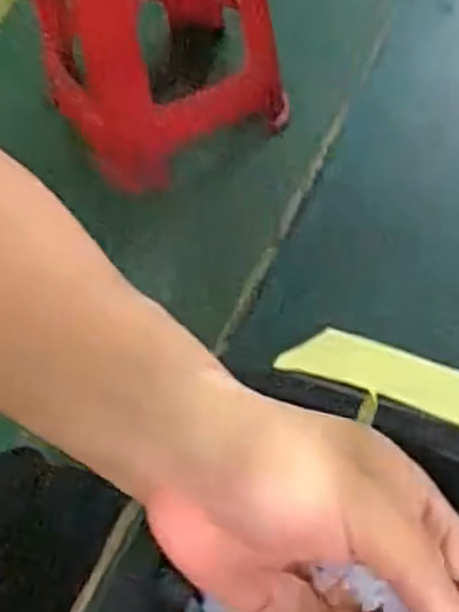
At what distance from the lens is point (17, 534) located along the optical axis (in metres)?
0.555

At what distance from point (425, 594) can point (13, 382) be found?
18.4 centimetres

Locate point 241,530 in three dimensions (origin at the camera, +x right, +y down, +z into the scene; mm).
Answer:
(4, 76, 268)

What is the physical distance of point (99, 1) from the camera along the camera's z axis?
127.5 cm

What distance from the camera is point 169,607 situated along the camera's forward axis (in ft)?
1.170

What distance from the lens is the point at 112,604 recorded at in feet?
1.193

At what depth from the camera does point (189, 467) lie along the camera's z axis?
27.1cm

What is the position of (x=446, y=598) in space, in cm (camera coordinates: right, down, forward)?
(7.3, 9.8, 25.8)

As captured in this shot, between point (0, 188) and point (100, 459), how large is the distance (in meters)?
0.133

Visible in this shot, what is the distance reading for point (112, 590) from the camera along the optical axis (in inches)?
14.41

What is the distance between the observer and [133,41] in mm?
1295

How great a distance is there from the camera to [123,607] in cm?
36.1

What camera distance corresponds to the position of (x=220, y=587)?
0.927 feet

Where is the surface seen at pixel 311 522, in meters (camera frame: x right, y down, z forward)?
(0.027, 0.072, 0.260)

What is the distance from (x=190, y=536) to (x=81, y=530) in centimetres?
29.6
